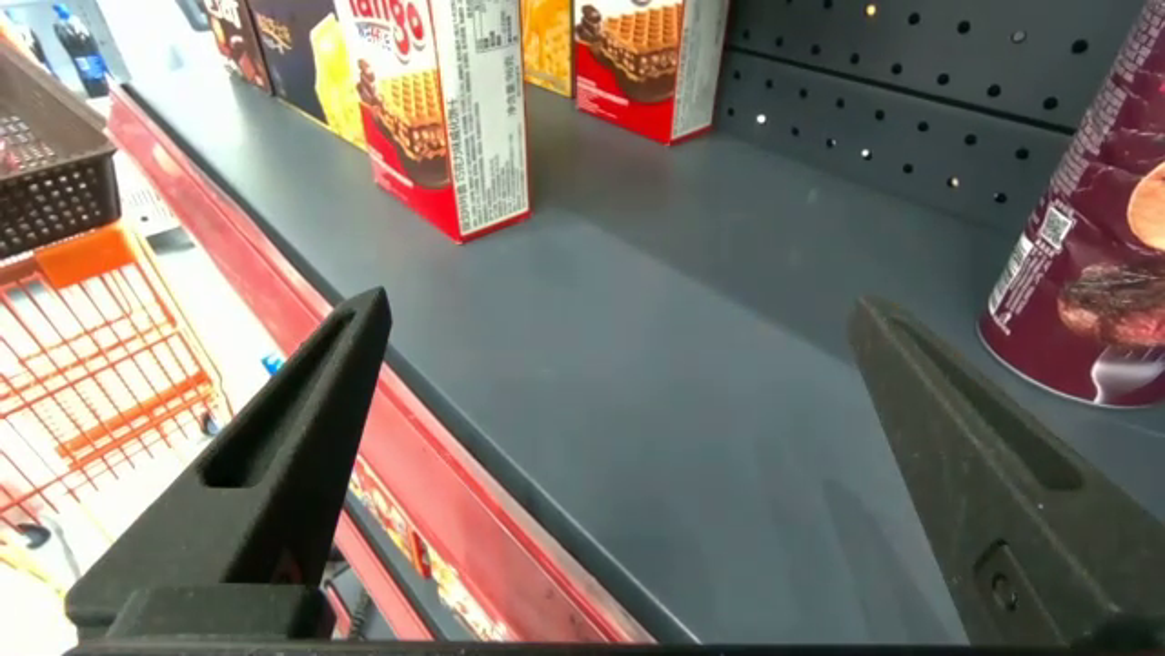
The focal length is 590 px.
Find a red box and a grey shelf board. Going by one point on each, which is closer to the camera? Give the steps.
Red box: at (648, 44), depth: about 38.0 cm
Grey shelf board: at (621, 352), depth: about 24.6 cm
Compare the depths: 24.6 < 38.0
Closer to the camera: grey shelf board
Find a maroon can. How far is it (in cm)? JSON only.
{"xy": [1074, 319], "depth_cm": 21.2}
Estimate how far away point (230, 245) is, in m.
0.33
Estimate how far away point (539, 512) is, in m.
0.19
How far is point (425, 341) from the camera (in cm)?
25.0
